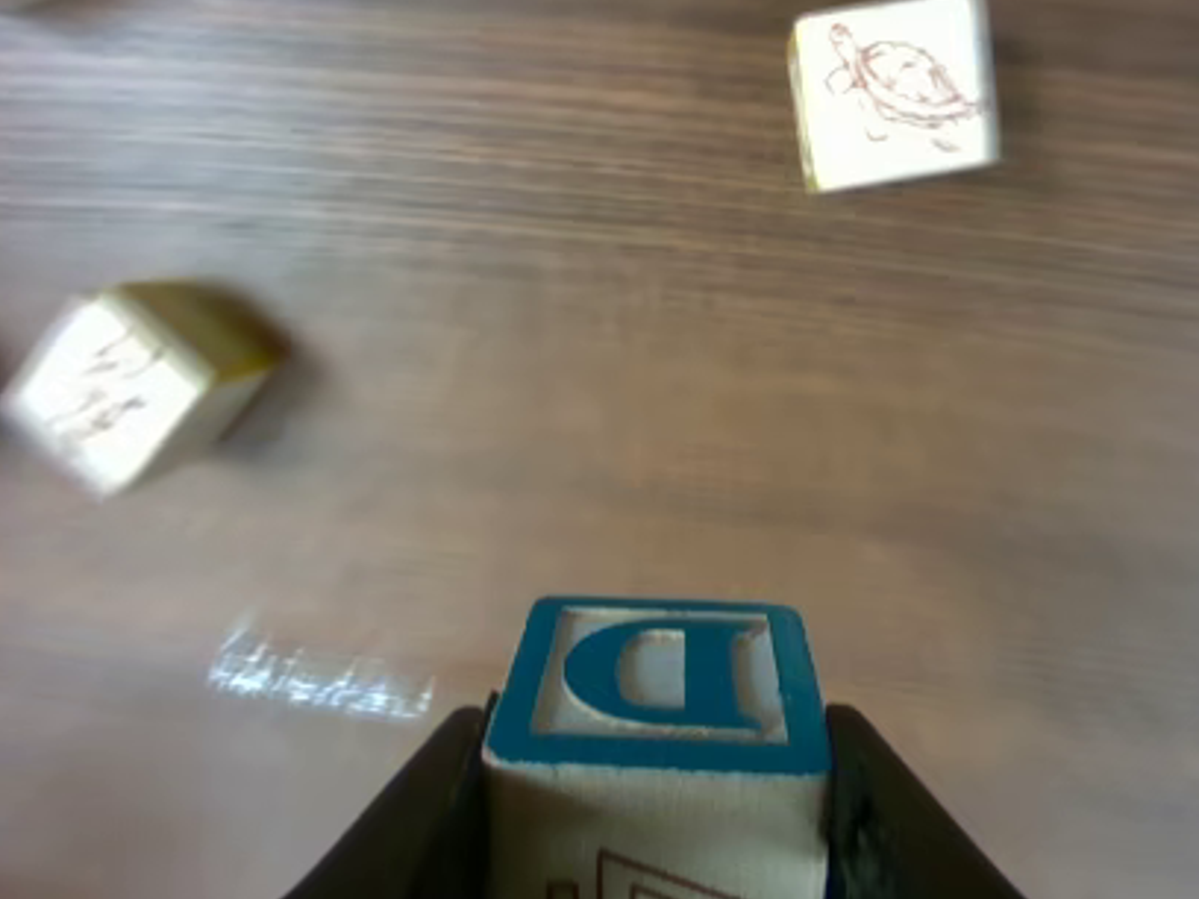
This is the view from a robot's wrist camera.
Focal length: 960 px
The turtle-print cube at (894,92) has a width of 1.4in.
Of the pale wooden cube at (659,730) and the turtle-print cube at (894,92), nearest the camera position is the pale wooden cube.
